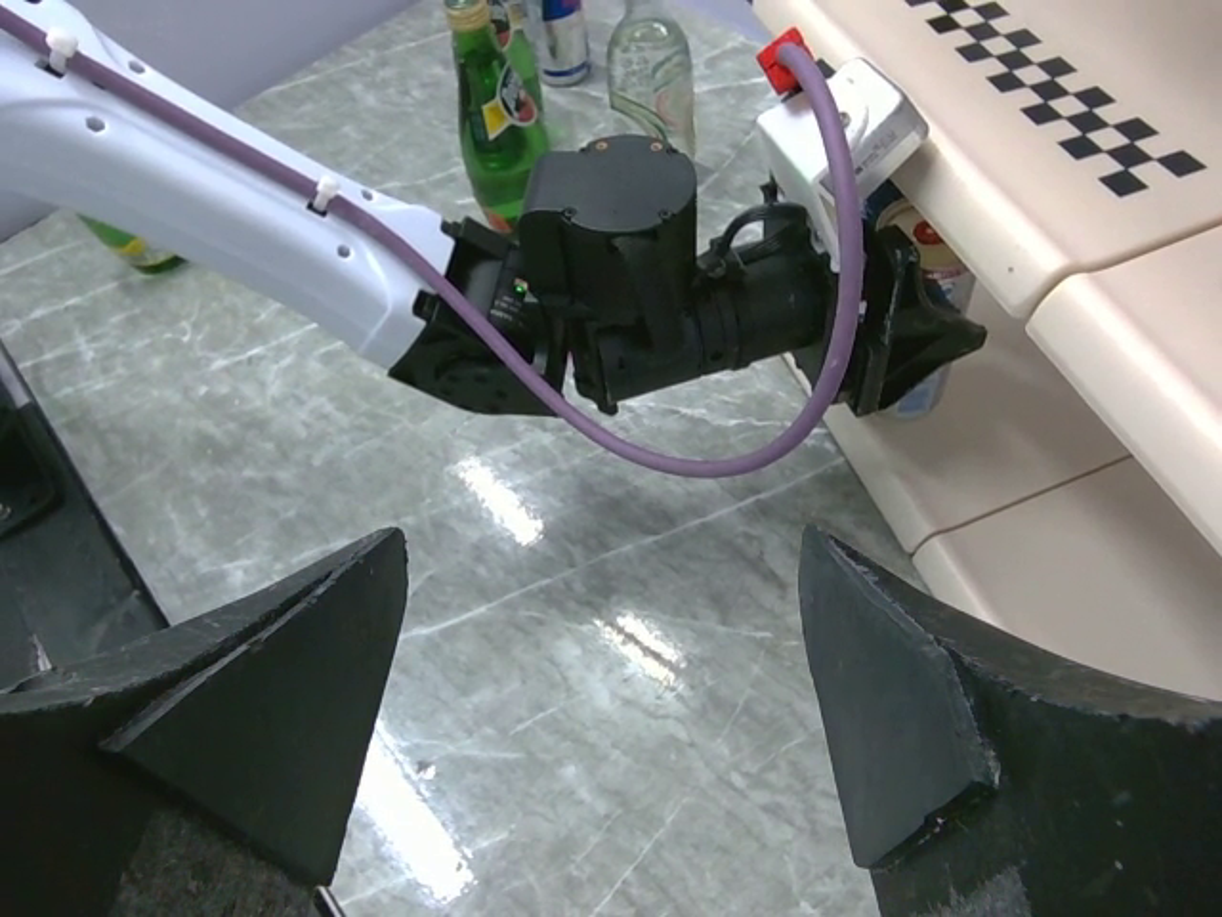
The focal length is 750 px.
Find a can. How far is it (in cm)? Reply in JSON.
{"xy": [562, 52], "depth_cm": 70.9}
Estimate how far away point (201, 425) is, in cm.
56.3
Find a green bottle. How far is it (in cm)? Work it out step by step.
Location: (503, 134)
Endpoints: (459, 118), (539, 109)
Size in pixels = sqrt((539 - 459)^2 + (118 - 109)^2) = 81 px
True size ≈ 5.8 cm
Distance from the camera = focal length * true size / size in pixels = 750 * 5.8 / 81 = 53.7 cm
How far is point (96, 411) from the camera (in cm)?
58.2
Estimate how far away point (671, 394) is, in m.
0.528
